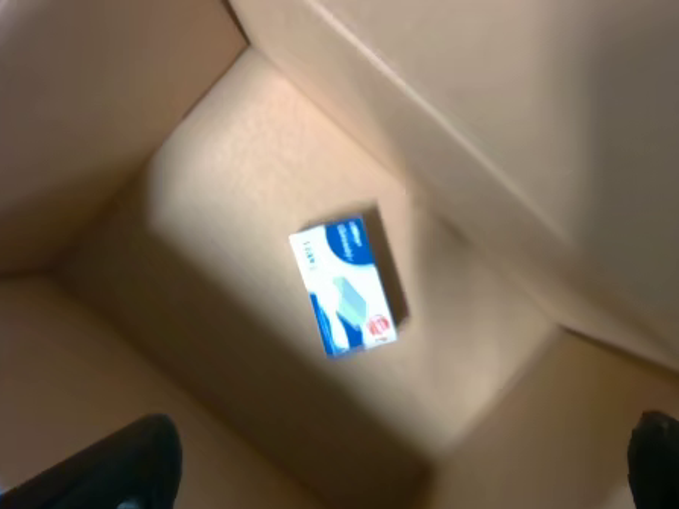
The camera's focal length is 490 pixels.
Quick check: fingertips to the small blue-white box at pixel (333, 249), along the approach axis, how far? 117 millimetres
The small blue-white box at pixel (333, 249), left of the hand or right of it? left
